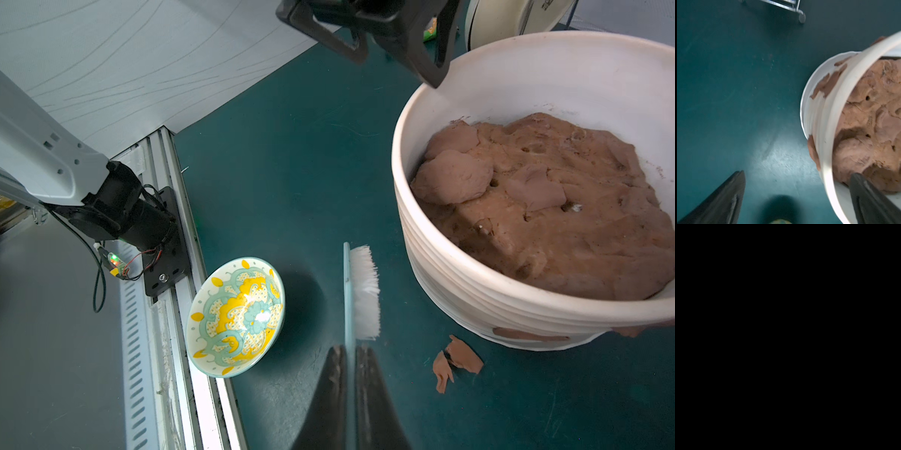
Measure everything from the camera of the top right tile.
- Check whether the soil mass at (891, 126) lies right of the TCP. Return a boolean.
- true
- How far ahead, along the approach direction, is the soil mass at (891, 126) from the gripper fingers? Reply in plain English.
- Looking down the gripper's axis, the fingertips are behind the soil mass at (891, 126) by 70 mm.
